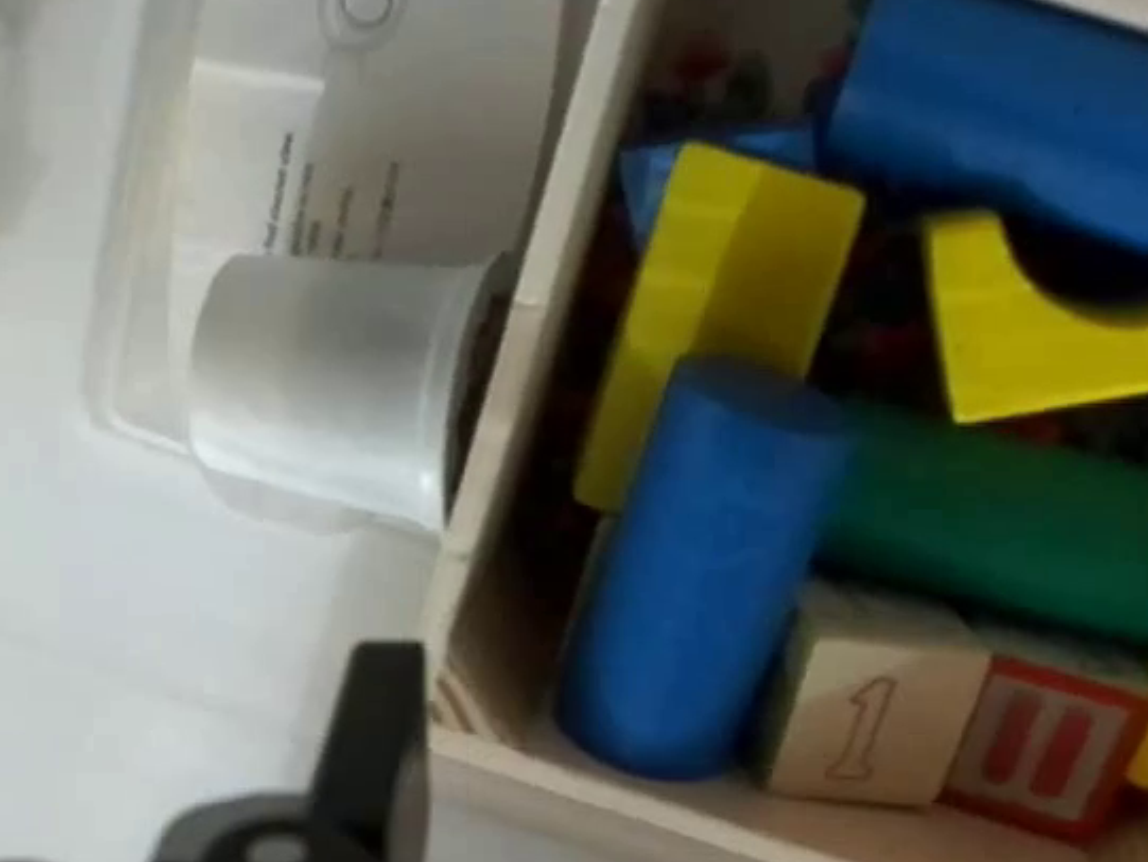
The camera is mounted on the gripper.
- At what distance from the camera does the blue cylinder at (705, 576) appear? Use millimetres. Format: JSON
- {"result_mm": 226}
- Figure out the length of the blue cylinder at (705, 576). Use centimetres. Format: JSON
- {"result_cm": 6.3}
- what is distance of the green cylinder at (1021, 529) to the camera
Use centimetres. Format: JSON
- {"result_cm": 24.2}
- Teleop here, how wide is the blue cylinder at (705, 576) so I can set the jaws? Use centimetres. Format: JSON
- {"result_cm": 2.9}
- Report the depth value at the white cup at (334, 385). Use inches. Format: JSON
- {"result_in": 9.5}
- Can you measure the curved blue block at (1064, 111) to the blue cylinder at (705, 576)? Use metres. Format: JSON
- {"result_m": 0.082}
